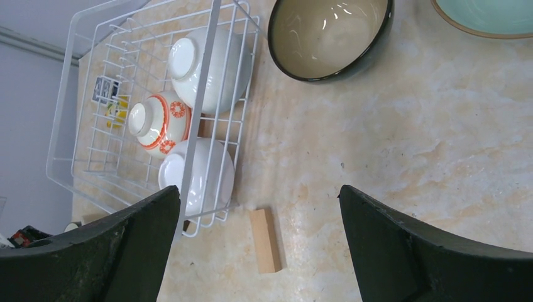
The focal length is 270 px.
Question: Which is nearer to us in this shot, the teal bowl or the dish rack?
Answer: teal bowl

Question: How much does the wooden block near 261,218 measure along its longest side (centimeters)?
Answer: 7.4

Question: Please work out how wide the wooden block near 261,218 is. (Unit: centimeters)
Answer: 2.7

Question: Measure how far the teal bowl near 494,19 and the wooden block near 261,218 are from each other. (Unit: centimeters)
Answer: 29.4

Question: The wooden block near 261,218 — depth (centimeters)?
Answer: 33.4

